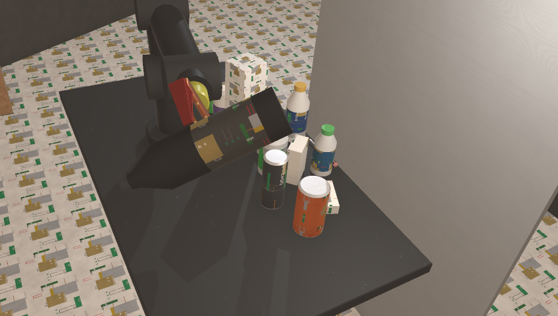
> Which is nearer in depth, the bottle located at <210, 143> or the can located at <311, 206>? Answer in a sentence.
Of the can located at <311, 206> and the bottle located at <210, 143>, the one nearer the lens is the bottle.
> What's the straight distance from the box located at <297, 158> over to the can located at <311, 206>? Answer in a sentence.
As the crow flies, the box located at <297, 158> to the can located at <311, 206> is 0.170 meters.
> In three-dimensional space, how far apart are the spot at <287, 191> and the bottle located at <210, 143>? Answer in a sentence.
From the spot at <287, 191> to the bottle located at <210, 143> it is 0.377 meters.
> Which is closest to the camera between the spot at <460, 62> and the spot at <240, 246>? Answer in a sentence.
Of the two, the spot at <460, 62> and the spot at <240, 246>, the one nearest the camera is the spot at <240, 246>.
> Distance between the spot at <318, 34> and the spot at <295, 153> please
Answer in a sentence.
A straight line from the spot at <318, 34> to the spot at <295, 153> would be 0.770 meters long.
> What is the distance between the spot at <460, 62> and the spot at <309, 170>, measured point to point? Answer in a sentence.
The straight-line distance between the spot at <460, 62> and the spot at <309, 170> is 0.461 meters.
> What's the depth of the box located at <297, 158> in this frame? Answer in a sentence.
The box located at <297, 158> is at a depth of 1.129 meters.
